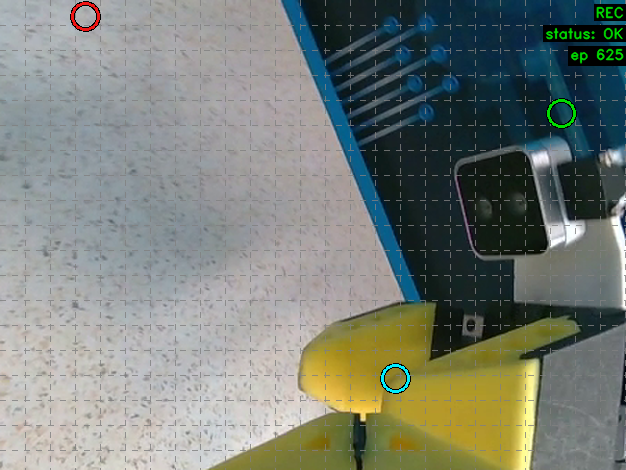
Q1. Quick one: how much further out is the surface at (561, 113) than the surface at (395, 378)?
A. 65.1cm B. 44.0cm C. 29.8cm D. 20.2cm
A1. B

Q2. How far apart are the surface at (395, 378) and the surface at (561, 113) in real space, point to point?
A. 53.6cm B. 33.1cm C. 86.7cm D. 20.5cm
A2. A

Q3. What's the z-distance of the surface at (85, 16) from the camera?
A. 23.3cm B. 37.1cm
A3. B

